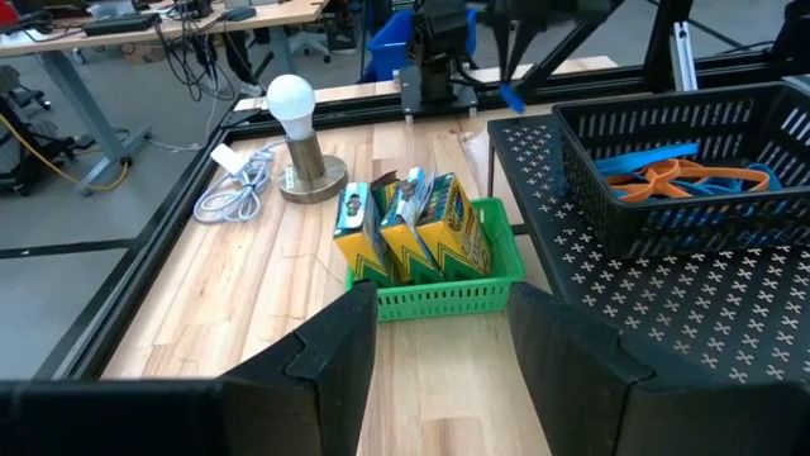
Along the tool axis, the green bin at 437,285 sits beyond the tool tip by 21.9 centimeters.
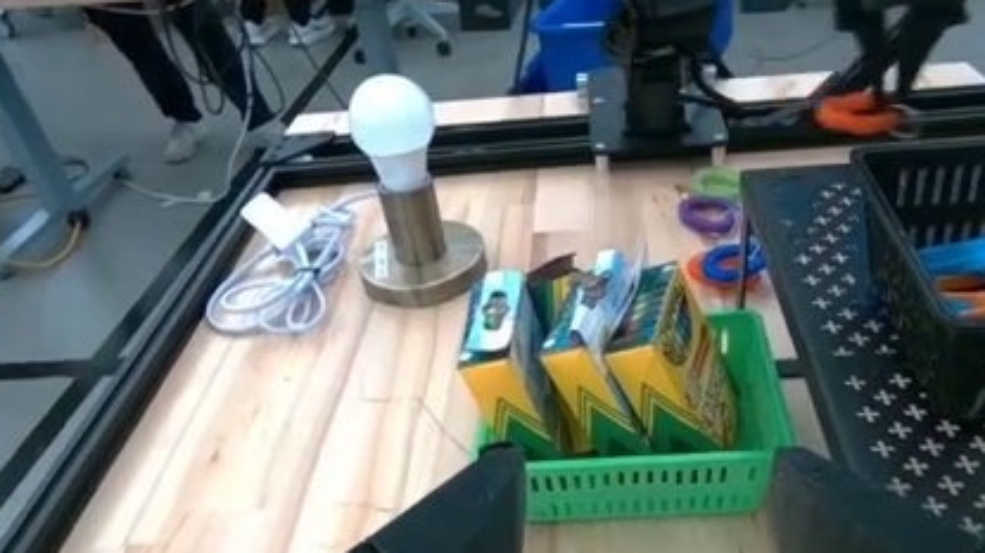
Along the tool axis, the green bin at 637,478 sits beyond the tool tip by 23.8 centimeters.
